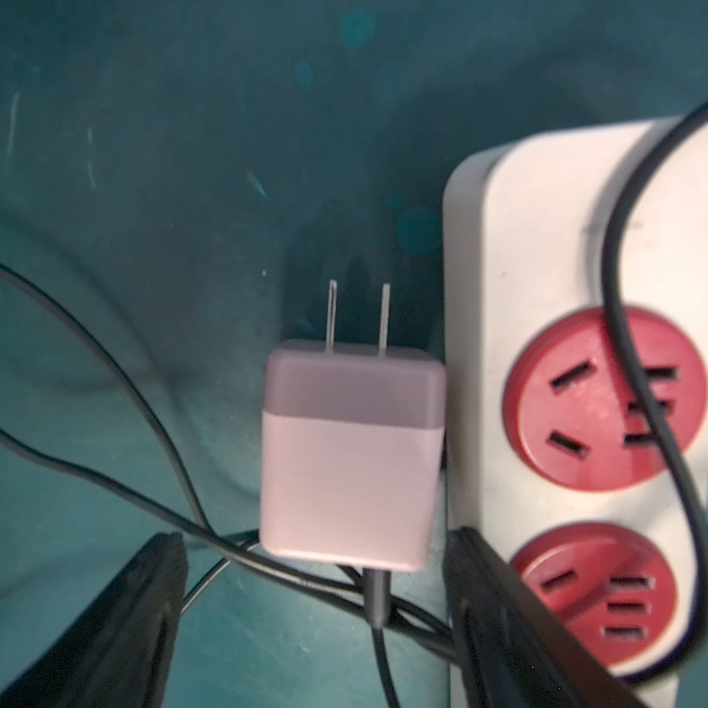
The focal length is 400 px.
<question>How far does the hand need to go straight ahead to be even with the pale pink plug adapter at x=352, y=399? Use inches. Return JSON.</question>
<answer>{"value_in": 0.3}</answer>
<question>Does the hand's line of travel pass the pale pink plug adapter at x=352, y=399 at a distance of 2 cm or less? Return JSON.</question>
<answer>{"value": false}</answer>
